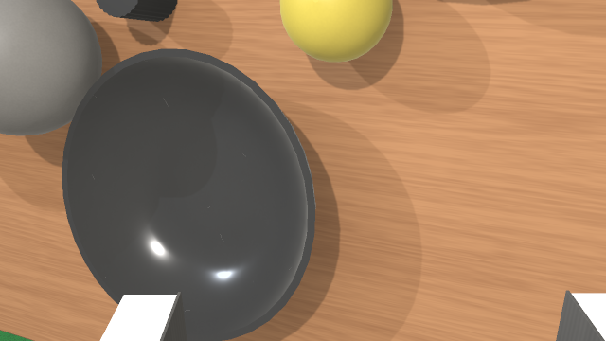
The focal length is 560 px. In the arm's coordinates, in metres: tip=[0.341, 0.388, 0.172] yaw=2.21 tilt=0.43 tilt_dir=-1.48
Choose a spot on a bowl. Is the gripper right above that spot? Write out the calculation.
Bowl: pixel (189, 190)
Where the gripper would land: (432, 227)
Gap right in the image ≈ -0.108 m
Gap up in the image ≈ 0.007 m
Image right, in the arm's axes = (cos(yaw), sin(yaw)) = (cos(2.21), sin(2.21)) = (-0.597, 0.803)
Image up, in the arm's axes = (-sin(yaw), cos(yaw)) = (-0.803, -0.597)
Move = gap right × image right + gap up × image up = -0.108 × (-0.597, 0.803) + 0.007 × (-0.803, -0.597) = (0.059, -0.091) m
Target = tip + move = (0.341, 0.388) + (0.059, -0.091) = (0.400, 0.297) m
Distance to move = √(0.059² + (-0.091)²) = 0.108 m
Lined up (within 0.02 m)? 0.108 ≥ 0.02, so no
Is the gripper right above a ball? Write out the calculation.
Ball: pixel (335, 26)
Where the gripper would land: (432, 227)
Gap right in the image ≈ -0.028 m
Gap up in the image ≈ 0.075 m
Image right, in the arm's axes = (cos(yaw), sin(yaw)) = (cos(2.21), sin(2.21)) = (-0.597, 0.803)
Image up, in the arm's axes = (-sin(yaw), cos(yaw)) = (-0.803, -0.597)
Move = gap right × image right + gap up × image up = -0.028 × (-0.597, 0.803) + 0.075 × (-0.803, -0.597) = (-0.044, -0.067) m
Target = tip + move = (0.341, 0.388) + (-0.044, -0.067) = (0.297, 0.321) m
Distance to move = √((-0.044)² + (-0.067)²) = 0.080 m
Lined up (within 0.02 m)? 0.080 ≥ 0.02, so no
